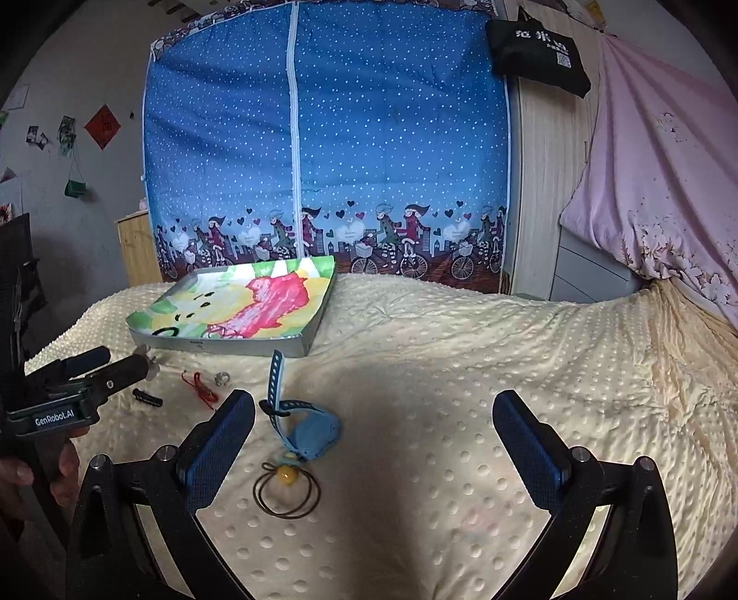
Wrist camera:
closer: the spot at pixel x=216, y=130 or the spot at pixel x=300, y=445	the spot at pixel x=300, y=445
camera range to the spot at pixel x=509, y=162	867 mm
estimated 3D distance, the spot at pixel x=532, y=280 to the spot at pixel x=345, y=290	946 mm
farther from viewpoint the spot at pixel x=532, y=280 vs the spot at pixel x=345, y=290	the spot at pixel x=532, y=280
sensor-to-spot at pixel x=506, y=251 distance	1051 mm
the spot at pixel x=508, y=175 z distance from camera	888 mm
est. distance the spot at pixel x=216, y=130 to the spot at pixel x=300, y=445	1134 mm
